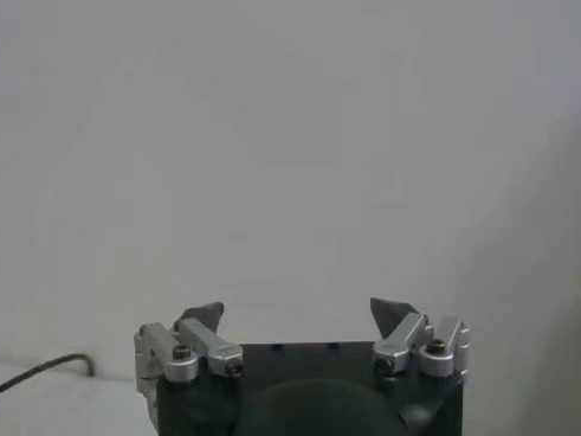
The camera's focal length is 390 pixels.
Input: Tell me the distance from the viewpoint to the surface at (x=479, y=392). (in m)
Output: approximately 0.479 m
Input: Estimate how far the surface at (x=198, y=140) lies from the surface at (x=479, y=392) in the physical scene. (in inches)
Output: approximately 18.1 in
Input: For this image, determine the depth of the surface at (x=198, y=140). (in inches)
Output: approximately 17.8 in
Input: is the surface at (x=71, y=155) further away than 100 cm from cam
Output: nope
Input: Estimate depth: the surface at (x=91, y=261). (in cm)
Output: approximately 48.2 cm
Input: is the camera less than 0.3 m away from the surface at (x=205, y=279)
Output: nope
